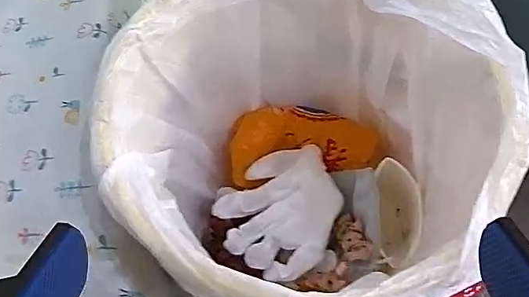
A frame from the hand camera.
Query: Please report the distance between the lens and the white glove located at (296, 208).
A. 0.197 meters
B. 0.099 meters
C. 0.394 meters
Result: C
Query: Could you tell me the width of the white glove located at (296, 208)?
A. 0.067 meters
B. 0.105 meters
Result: B
